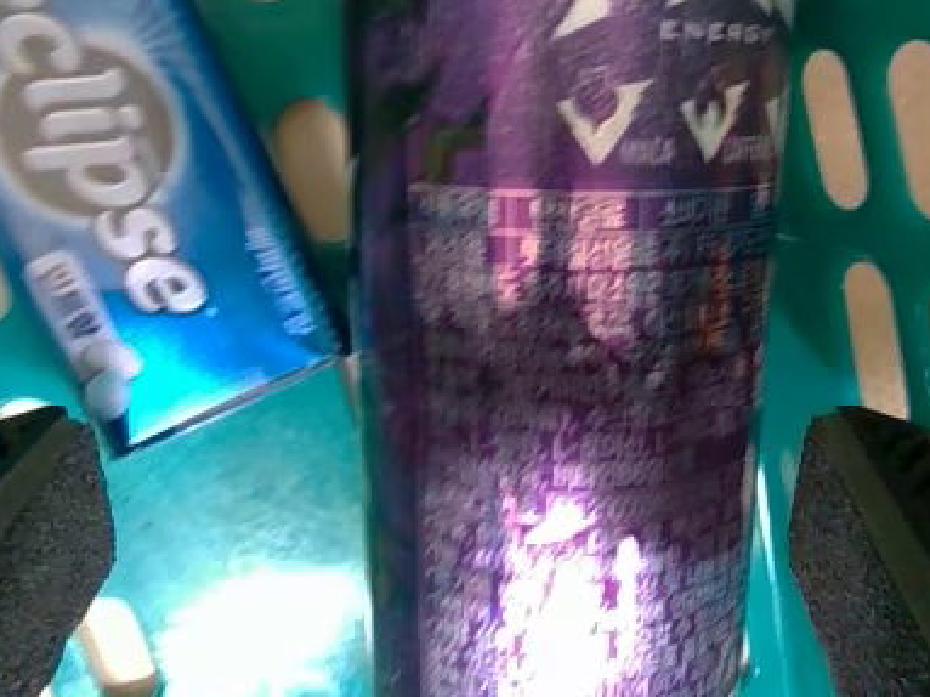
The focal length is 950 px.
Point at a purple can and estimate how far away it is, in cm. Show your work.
Position in the image: (576, 511)
Opposite edges: (358, 350), (763, 350)
Size in the image = 763 - 358 = 405 px
Actual size ≈ 5.2 cm
Distance from the camera = focal length * actual size / size in the image = 950 * 5.2 / 405 = 12.2 cm
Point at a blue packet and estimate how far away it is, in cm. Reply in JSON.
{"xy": [105, 125], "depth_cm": 12.9}
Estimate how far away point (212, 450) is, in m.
0.160
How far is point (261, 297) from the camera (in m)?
0.138
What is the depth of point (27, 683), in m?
0.100
